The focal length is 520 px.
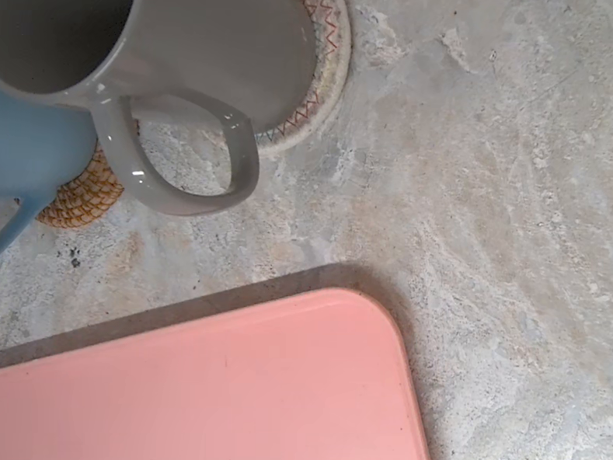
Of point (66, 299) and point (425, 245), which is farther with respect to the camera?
point (66, 299)

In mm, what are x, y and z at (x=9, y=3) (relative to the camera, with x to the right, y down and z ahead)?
(-103, -78, 219)

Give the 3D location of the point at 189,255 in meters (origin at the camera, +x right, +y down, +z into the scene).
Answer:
(-0.061, 0.013, 0.322)

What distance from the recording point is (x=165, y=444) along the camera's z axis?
334mm

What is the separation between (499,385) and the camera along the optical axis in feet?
0.79

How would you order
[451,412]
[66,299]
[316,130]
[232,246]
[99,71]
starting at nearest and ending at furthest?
1. [99,71]
2. [451,412]
3. [316,130]
4. [232,246]
5. [66,299]

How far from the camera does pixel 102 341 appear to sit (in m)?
0.35

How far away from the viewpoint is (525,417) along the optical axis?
0.24 m

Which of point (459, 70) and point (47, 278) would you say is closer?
point (459, 70)

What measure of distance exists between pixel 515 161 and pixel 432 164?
41mm

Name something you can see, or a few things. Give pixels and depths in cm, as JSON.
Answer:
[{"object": "golden rattan coaster", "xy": [82, 196], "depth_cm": 35.0}]

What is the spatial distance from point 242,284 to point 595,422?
19.4cm

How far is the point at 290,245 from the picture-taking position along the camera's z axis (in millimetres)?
291

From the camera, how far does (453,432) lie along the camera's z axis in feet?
0.83

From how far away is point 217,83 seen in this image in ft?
0.73

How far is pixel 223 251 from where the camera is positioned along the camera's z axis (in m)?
0.31

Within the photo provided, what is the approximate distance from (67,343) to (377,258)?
21.0 centimetres

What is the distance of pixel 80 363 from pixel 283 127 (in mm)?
189
